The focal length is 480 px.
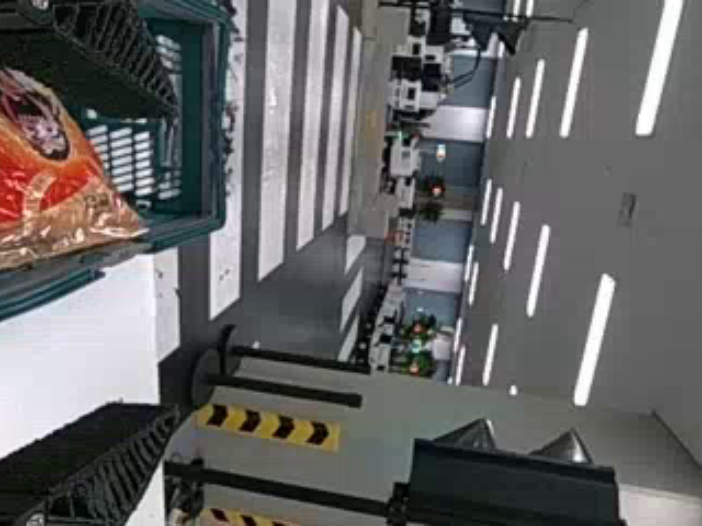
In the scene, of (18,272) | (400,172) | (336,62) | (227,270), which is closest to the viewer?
(18,272)

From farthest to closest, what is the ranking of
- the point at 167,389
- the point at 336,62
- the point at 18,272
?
the point at 336,62 → the point at 167,389 → the point at 18,272

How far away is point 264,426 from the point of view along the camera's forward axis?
2.560m

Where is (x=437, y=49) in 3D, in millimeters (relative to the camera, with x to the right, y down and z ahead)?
(1678, -4138, 9107)

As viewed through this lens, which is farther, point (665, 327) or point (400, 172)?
point (400, 172)

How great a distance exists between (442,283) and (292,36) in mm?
11709

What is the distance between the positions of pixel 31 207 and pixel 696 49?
3974mm

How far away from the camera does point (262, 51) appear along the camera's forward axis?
2.851 meters

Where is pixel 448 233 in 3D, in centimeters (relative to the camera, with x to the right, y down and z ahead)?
(290.4, -88.3, 1408.9)

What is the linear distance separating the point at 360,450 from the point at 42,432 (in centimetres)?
219.7

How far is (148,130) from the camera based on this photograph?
18.57 inches

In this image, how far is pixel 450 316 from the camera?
14.420 meters

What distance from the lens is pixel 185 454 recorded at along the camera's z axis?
8.296 feet

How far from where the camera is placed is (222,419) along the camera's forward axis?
261.5cm

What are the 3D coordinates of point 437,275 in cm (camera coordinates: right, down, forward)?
(263.1, 36.2, 1439.2)

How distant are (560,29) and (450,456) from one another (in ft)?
23.549

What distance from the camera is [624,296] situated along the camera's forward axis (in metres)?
3.660

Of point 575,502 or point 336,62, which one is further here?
point 336,62

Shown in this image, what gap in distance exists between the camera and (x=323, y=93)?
4.409 m

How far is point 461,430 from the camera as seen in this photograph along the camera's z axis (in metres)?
1.916

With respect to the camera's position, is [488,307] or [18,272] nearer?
[18,272]

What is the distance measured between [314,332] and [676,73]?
4.081m

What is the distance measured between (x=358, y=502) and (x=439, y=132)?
12858 mm
